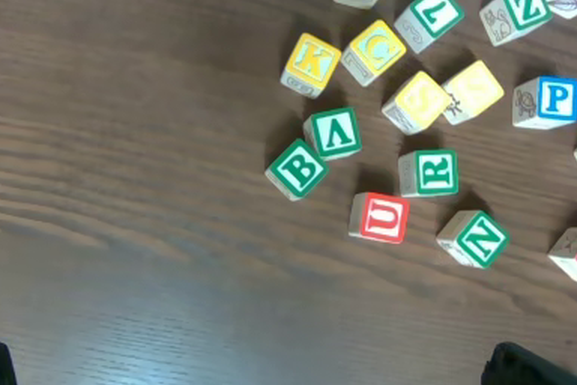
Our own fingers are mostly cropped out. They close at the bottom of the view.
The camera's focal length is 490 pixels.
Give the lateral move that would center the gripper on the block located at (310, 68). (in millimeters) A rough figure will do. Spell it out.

Right by forty-four millimetres

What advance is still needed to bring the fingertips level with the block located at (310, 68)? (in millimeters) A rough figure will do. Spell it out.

Two hundred sixty-six millimetres

